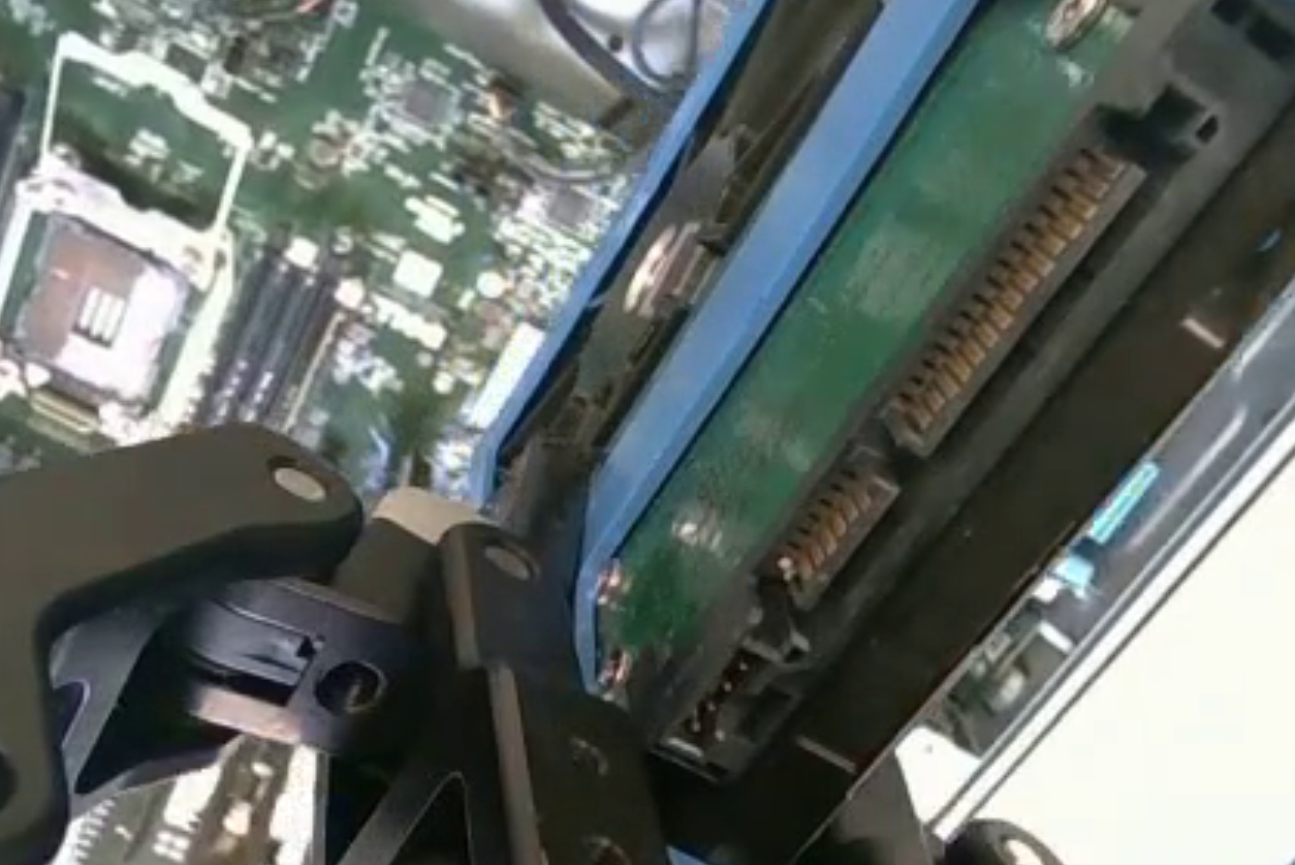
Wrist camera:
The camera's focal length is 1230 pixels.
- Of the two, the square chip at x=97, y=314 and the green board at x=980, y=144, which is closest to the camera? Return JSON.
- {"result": "green board"}
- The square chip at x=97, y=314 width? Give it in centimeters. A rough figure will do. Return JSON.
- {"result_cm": 5}
